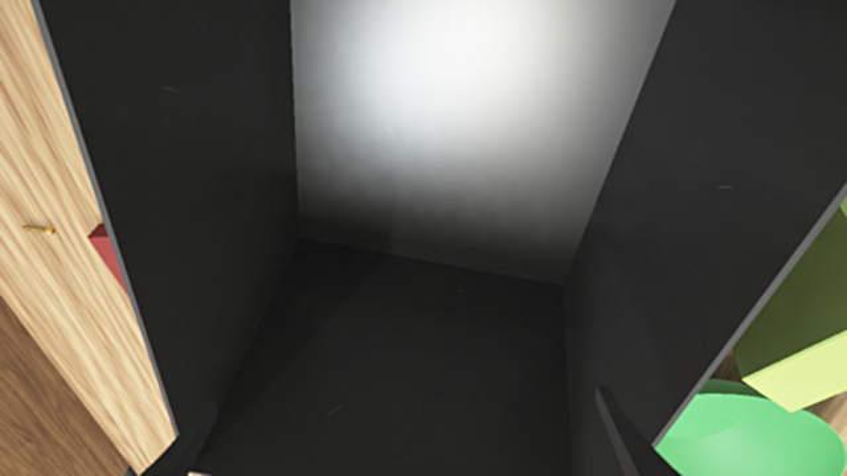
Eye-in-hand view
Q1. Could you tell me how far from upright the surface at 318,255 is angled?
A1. 0 degrees.

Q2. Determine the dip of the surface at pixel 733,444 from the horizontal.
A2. 36 degrees.

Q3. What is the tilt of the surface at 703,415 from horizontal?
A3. 0 degrees.

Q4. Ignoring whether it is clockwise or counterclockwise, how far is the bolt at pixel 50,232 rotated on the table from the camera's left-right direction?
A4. 0 degrees.

